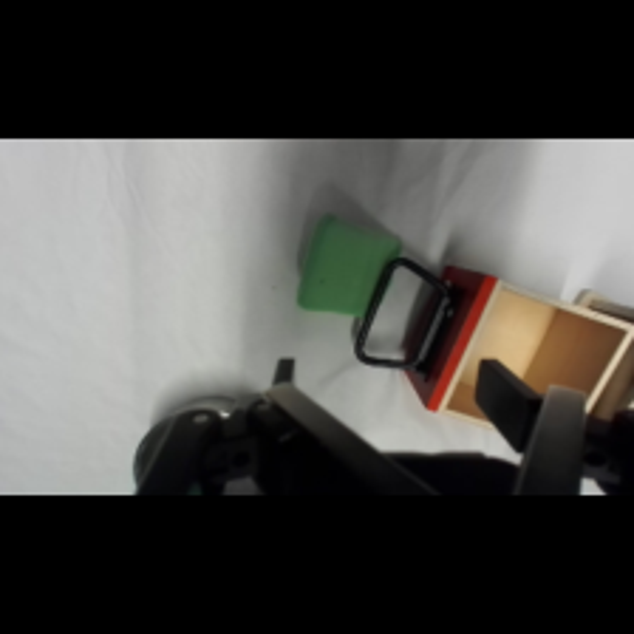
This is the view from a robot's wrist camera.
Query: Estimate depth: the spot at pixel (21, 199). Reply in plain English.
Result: Measured from the camera, the spot at pixel (21, 199) is 30.4 cm away.
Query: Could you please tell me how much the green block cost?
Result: I can't tell from the photo.
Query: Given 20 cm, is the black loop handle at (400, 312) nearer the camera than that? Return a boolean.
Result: False
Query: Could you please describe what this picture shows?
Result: A robot gripper is above a white cloth surface with a green block and an open wooden drawer that has a red front and a black handle.
